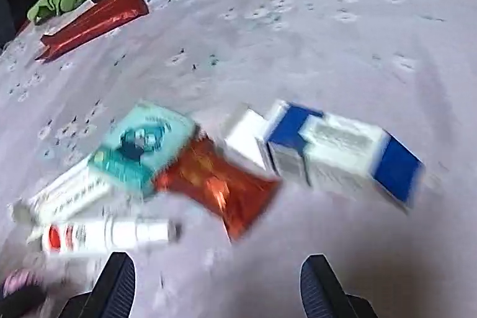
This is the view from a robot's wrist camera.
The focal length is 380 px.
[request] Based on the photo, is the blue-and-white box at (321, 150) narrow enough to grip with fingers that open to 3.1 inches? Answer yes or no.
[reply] Yes.
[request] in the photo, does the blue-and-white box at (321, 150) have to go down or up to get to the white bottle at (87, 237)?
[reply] Down.
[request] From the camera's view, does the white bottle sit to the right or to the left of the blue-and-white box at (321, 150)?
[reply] Left.
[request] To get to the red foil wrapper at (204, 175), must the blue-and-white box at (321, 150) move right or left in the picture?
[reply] Left.
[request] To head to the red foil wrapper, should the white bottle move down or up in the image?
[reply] Up.
